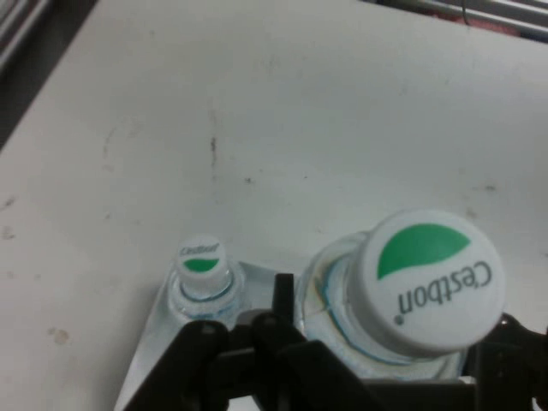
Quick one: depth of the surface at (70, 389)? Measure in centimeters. The surface at (70, 389) sits about 46.1 cm away.
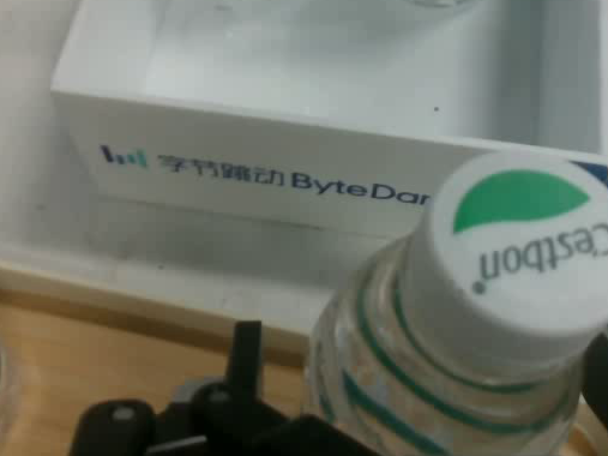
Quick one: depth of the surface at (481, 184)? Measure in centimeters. The surface at (481, 184) sits about 12.1 cm away.
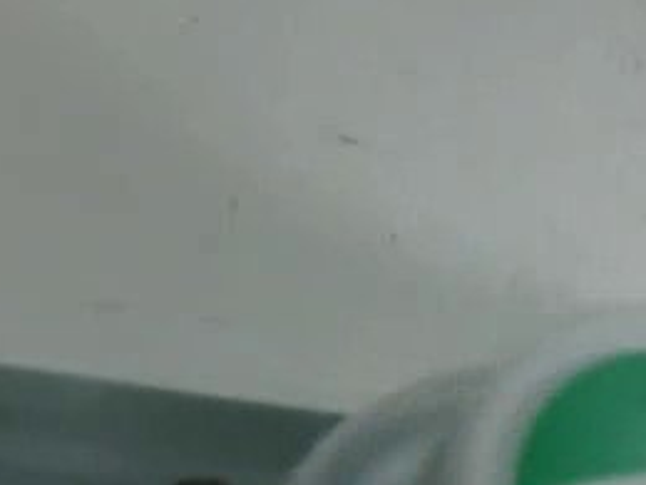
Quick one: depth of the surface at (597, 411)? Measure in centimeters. The surface at (597, 411) sits about 12.3 cm away.
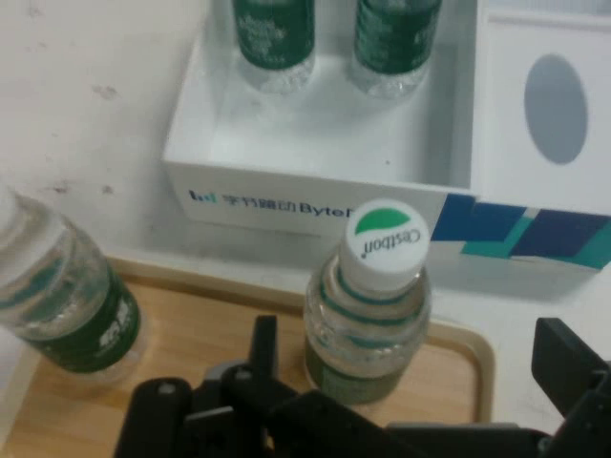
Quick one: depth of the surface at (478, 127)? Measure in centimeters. The surface at (478, 127) sits about 36.7 cm away.
